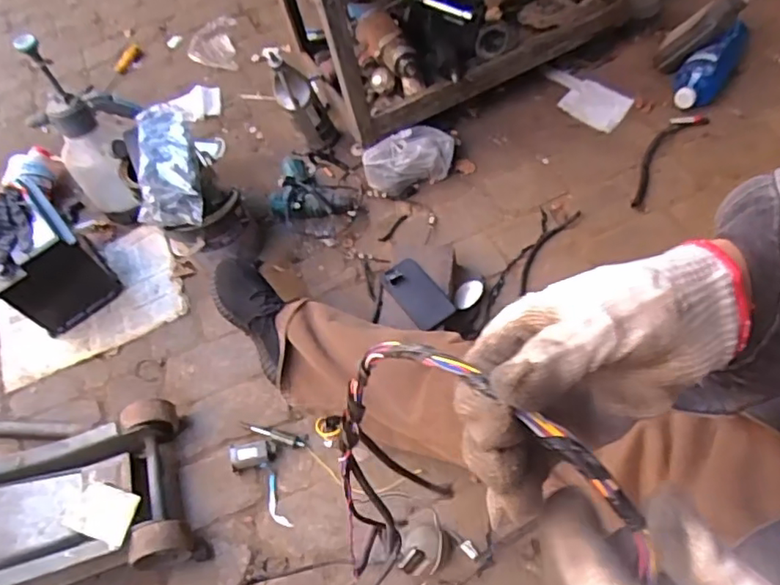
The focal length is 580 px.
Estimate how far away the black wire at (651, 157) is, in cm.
118.4
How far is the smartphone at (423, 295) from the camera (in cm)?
102.5
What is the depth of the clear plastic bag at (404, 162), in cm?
119.6
